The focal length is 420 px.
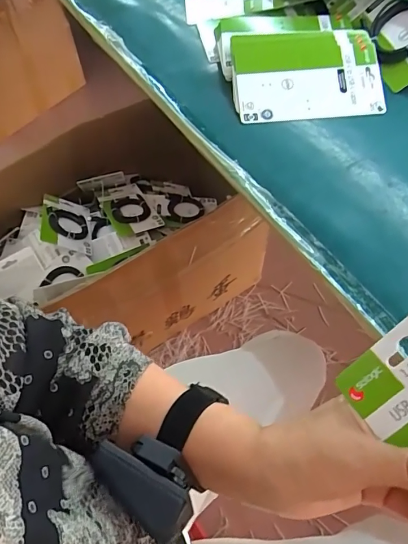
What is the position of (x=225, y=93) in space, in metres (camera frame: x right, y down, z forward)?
(0.029, -0.241, 0.565)

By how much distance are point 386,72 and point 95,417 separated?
1.814ft

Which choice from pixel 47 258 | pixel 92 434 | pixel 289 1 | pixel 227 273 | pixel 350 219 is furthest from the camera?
pixel 227 273

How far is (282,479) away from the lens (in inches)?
9.79

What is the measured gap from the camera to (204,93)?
1.865 feet

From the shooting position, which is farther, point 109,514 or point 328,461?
point 109,514

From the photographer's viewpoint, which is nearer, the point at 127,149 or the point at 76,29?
the point at 127,149

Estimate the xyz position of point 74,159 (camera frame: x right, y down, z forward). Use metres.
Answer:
(-0.310, -0.270, 1.001)

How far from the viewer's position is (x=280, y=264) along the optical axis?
1.260 m

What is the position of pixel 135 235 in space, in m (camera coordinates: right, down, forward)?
(-0.143, -0.076, 0.869)

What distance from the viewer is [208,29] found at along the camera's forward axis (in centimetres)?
65.3

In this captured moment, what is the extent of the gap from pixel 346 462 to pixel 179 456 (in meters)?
0.101

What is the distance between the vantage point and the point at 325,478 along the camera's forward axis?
0.240 m

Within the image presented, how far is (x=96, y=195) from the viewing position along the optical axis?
3.218 feet

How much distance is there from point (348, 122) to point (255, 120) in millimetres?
115

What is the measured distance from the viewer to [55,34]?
4.851 ft

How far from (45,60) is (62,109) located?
195 mm

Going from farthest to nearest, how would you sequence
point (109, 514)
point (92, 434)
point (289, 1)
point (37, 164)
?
point (37, 164) → point (289, 1) → point (92, 434) → point (109, 514)

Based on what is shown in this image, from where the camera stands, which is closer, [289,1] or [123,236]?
[289,1]

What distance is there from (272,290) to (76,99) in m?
1.123

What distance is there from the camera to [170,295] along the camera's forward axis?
0.916 meters

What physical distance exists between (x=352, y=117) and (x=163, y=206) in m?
0.509

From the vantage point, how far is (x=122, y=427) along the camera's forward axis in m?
0.302
